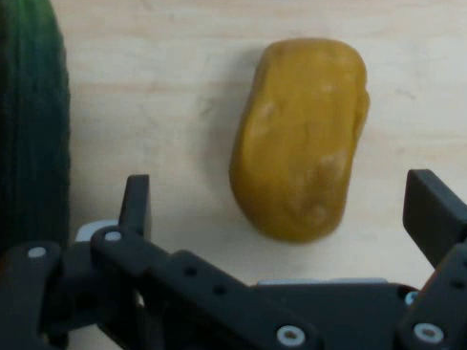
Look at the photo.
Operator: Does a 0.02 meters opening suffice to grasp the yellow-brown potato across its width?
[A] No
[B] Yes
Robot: [A] No
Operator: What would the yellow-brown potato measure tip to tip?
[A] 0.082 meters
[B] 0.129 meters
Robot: [A] 0.082 meters
